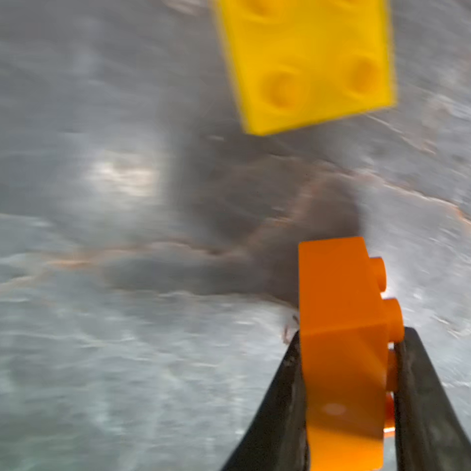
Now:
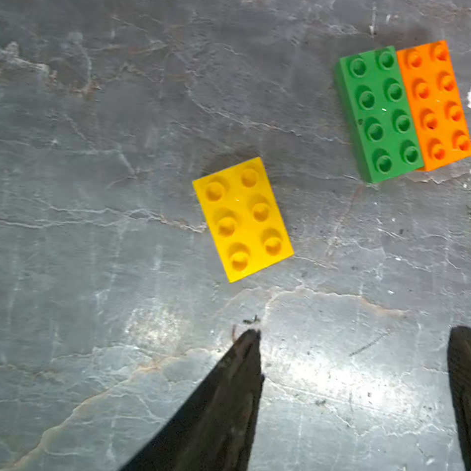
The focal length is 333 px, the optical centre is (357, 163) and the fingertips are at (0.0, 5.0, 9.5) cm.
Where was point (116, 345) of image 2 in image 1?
out of view
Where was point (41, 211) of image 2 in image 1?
out of view
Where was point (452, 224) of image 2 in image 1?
out of view
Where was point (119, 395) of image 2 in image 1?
[12, 300]
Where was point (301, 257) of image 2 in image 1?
[380, 119]
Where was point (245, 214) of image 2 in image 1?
out of view
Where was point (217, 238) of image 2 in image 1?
[235, 27]
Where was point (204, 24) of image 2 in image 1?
out of view
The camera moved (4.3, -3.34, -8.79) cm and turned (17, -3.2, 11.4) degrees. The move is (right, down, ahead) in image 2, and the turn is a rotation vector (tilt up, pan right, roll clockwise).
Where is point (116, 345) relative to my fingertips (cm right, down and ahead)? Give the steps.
In image 1: out of view, so can't triangulate
Depth: about 16.0 cm
Right of the camera: about -11.6 cm
Down from the camera: about 8.2 cm
Offset = (right, down, depth) - fingertips = (-11.6, 8.2, 16.0) - (0.0, 5.0, 9.5) = (-11.6, 3.2, 6.5) cm
Would the fingertips close on that exact spot? no
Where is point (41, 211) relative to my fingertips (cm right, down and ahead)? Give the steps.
In image 1: out of view, so can't triangulate
Depth: about 15.2 cm
Right of the camera = (x - centre x) * depth / focal length = (41 - 357) * 15.2 / 333 = -14.4 cm
Down from the camera = (y - centre y) * depth / focal length = (211 - 163) * 15.2 / 333 = 2.2 cm
Offset = (right, down, depth) - fingertips = (-14.4, 2.2, 15.2) - (0.0, 5.0, 9.5) = (-14.4, -2.8, 5.7) cm
Would the fingertips close on that exact spot? no
